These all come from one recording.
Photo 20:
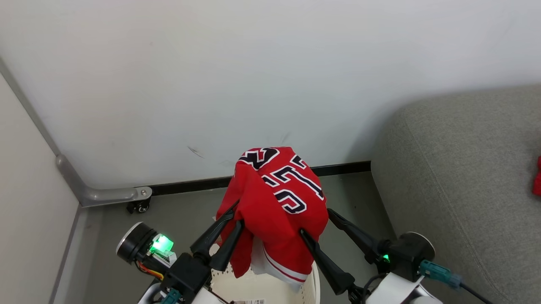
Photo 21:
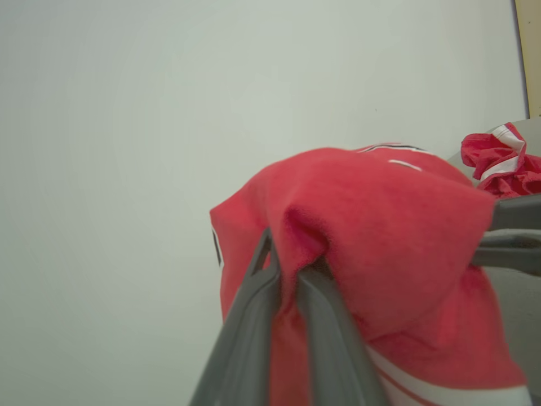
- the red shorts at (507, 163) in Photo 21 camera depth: 46.2 centimeters.
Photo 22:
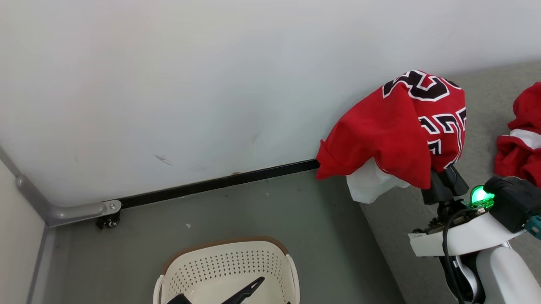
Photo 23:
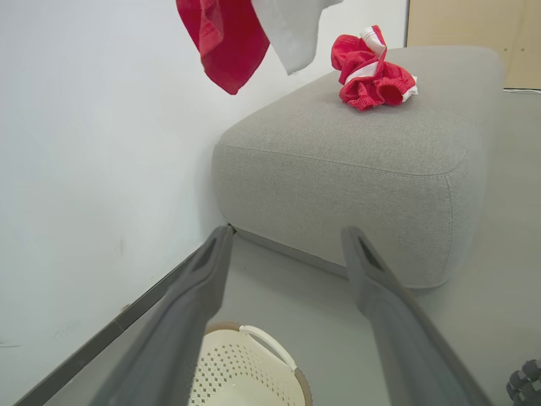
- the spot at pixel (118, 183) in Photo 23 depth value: 55.4 centimeters.
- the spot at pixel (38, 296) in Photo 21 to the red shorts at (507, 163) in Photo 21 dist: 80.7 centimeters.
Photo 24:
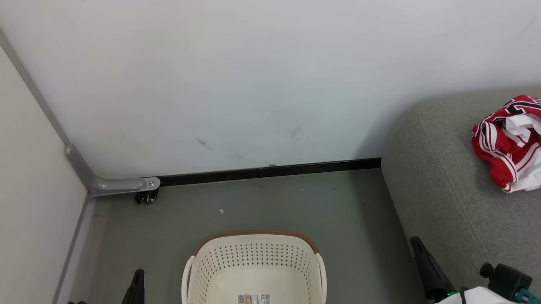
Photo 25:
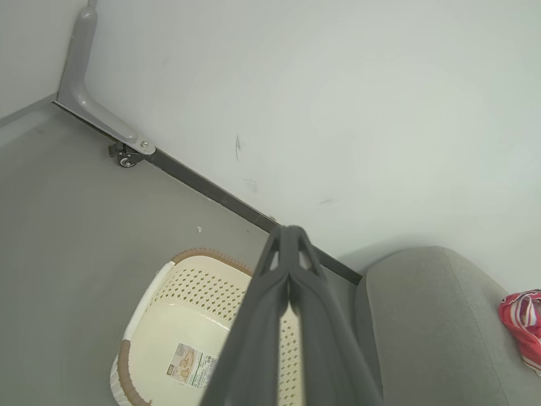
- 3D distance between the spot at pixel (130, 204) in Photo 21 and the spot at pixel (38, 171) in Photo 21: 13.3 centimeters.
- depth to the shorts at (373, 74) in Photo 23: 49.9 centimeters.
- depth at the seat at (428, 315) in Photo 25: 54.1 centimeters.
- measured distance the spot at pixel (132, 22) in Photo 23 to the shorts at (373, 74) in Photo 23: 44.1 centimeters.
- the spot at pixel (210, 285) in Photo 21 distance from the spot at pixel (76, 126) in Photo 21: 35.6 centimeters.
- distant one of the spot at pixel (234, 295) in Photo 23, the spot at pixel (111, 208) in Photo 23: The spot at pixel (234, 295) in Photo 23.
